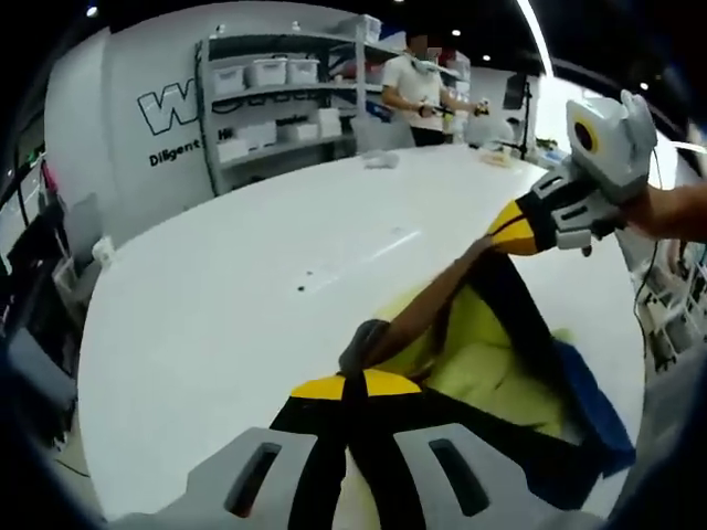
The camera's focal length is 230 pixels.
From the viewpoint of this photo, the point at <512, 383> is 177 mm away.
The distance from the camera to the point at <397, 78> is 1147 mm.
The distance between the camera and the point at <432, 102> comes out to 1222 mm.
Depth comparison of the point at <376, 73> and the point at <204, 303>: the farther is the point at <376, 73>.
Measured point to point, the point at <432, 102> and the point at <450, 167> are 731 mm apart.
